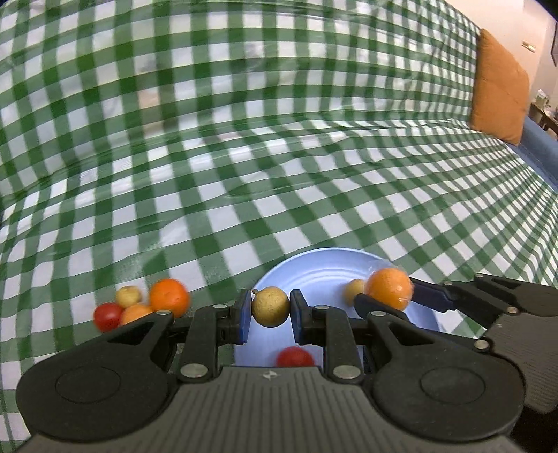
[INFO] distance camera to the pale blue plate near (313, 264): 25.5 centimeters
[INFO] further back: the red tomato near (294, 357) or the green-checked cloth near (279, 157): The green-checked cloth
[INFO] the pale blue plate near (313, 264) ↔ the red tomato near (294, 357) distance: 9.8 centimeters
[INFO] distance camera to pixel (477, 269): 28.8 centimeters
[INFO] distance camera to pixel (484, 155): 56.0 centimeters
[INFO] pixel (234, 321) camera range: 9.9 centimeters
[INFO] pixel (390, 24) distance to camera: 40.2 centimeters
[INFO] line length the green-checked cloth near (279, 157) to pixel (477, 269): 34.7 centimeters
